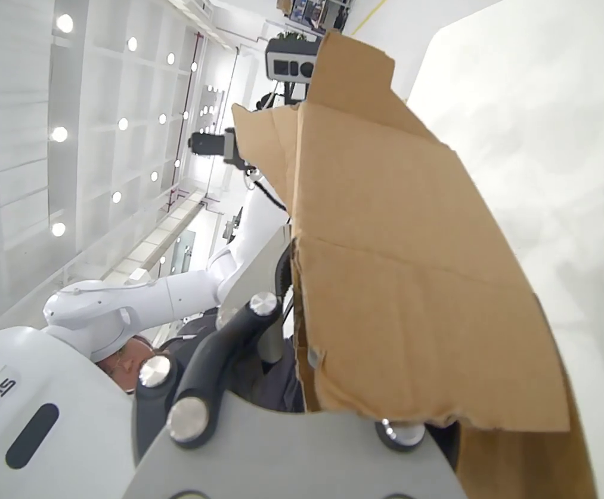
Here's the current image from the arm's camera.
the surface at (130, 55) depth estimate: 490 cm.
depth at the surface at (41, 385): 32 cm.
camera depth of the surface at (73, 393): 35 cm.
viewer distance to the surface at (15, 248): 398 cm.
